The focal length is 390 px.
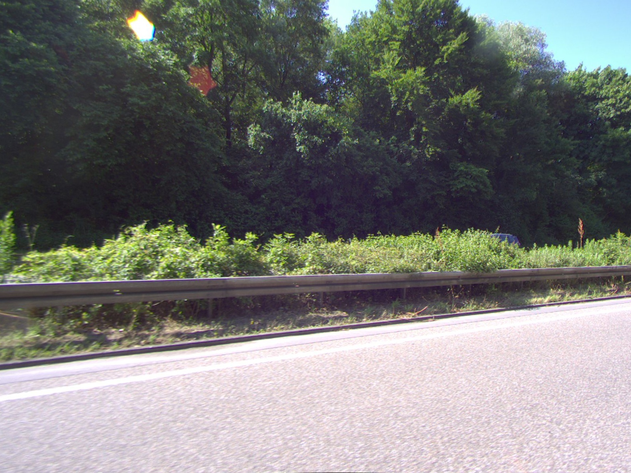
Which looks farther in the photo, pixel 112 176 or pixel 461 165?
pixel 461 165

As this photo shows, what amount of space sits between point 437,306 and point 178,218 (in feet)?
56.3

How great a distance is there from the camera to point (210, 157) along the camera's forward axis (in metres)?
24.8

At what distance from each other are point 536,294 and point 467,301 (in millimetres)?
2383

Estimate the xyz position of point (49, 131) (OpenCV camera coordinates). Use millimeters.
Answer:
(-12706, -4838, 19526)

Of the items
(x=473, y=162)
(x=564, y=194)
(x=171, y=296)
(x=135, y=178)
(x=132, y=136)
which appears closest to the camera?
(x=171, y=296)

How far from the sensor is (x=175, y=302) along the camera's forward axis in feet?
21.3

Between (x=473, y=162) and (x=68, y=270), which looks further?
(x=473, y=162)

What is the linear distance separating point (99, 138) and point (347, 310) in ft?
52.2

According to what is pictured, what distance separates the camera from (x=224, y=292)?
20.2ft

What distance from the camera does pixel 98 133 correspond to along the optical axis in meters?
17.4

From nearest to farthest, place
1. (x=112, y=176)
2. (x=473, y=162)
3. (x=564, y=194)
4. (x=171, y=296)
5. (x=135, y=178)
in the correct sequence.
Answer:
(x=171, y=296)
(x=112, y=176)
(x=135, y=178)
(x=473, y=162)
(x=564, y=194)

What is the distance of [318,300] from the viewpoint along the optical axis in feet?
24.0

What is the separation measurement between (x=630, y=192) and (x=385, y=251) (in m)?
46.9

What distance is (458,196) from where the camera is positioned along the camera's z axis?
33.5 meters

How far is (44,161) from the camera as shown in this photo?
19617 millimetres

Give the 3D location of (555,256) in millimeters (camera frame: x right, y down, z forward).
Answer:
(6891, 550, 10712)

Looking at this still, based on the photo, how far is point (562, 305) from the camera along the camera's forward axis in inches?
335

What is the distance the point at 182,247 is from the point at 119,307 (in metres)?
1.32

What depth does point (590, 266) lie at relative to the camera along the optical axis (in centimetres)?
1113

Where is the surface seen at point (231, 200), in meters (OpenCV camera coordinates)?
(-4.89, -2.05, 23.24)

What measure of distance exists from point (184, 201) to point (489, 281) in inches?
676

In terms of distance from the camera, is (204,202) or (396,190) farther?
(396,190)
